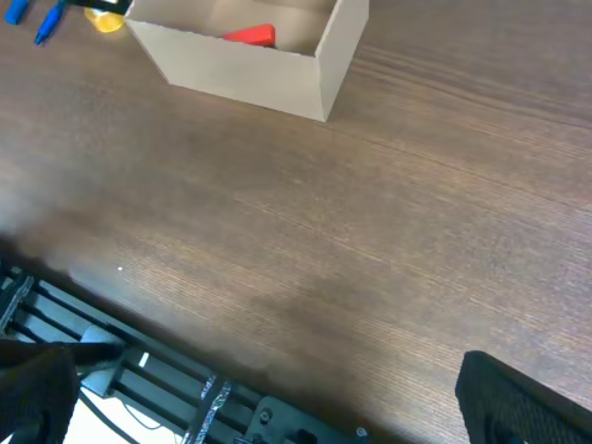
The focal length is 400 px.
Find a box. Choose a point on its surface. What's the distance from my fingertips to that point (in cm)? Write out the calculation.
Where the fingertips would meet: at (268, 367), depth ≈ 9.5 cm
Box: at (285, 78), depth ≈ 36.3 cm
Ahead = object depth - fingertip depth = 36.3 - 9.5 = 26.8 cm
Right of the fingertips ≈ 1.5 cm
Down from the fingertips ≈ -16.4 cm
Total distance = √(ahead² + right² + down²) = √(26.8² + 1.5² + (-16.4)²) = 31.5 cm
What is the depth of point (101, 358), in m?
0.34
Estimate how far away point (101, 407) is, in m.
0.37
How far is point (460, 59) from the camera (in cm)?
39.7
